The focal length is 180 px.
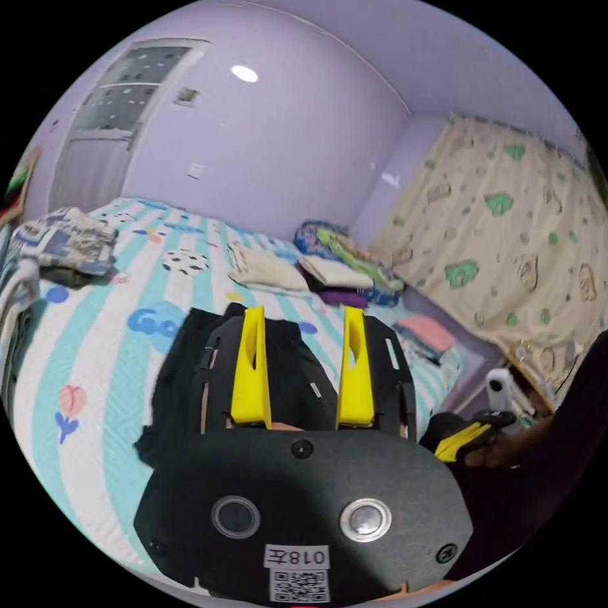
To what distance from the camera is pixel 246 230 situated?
1656 mm

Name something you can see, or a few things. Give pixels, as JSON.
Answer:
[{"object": "black pants", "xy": [177, 373]}, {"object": "printed curtain", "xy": [513, 249]}, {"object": "striped quilt", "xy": [90, 354]}]

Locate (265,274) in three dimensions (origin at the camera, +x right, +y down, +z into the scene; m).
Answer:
(-0.170, -0.130, 0.796)

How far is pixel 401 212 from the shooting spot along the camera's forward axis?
5.393 ft

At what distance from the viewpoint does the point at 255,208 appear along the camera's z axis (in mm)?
1646

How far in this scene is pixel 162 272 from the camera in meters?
0.530

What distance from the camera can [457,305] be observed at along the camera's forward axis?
1151mm

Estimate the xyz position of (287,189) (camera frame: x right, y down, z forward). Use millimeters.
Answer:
(-176, -1172, 1667)

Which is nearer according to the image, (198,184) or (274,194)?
(198,184)

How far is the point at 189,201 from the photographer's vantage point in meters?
1.311

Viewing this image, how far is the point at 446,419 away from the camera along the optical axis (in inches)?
17.75

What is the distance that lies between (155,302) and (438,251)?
1.871 meters

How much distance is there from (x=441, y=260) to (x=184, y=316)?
175.5 cm

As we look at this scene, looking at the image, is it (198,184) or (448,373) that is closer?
(448,373)

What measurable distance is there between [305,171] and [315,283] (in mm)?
1406

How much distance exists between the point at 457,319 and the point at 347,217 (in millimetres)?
1742

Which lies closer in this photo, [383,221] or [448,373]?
[448,373]

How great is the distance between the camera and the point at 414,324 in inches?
44.64
